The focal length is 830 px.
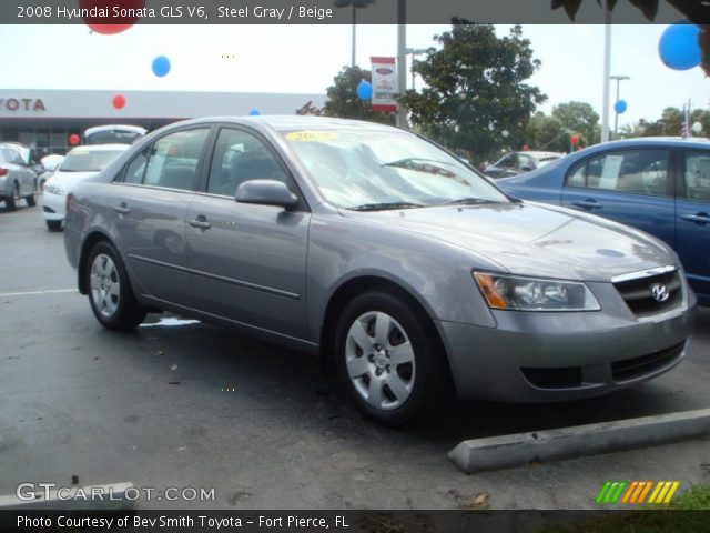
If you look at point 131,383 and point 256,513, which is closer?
point 256,513

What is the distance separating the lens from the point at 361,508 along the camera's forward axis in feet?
11.0

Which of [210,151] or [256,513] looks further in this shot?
[210,151]

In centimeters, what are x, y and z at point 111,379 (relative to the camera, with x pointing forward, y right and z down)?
(512, -150, 69)

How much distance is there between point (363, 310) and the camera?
4.18 metres

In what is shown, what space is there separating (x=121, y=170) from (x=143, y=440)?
2822mm

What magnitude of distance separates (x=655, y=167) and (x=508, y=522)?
4.13 meters

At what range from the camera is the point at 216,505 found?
3.36m

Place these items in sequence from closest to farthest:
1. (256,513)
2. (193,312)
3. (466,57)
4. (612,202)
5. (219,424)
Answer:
1. (256,513)
2. (219,424)
3. (193,312)
4. (612,202)
5. (466,57)

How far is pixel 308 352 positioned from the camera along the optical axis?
14.9 ft

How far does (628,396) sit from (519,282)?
1412 mm

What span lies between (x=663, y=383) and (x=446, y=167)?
1910 millimetres

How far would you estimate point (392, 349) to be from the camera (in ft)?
13.3

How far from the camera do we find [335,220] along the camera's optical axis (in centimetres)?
443

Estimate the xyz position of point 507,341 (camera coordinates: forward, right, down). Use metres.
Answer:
(3.68, 0.68, 0.33)

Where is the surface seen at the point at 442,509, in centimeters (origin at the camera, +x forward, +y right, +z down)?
(332, 35, 97)

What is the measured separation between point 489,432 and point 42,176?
27555 millimetres

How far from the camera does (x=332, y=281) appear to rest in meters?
4.32

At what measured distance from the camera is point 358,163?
500 centimetres

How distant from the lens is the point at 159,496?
135 inches

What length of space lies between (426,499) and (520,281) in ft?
3.46

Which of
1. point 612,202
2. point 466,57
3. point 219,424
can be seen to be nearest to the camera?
point 219,424
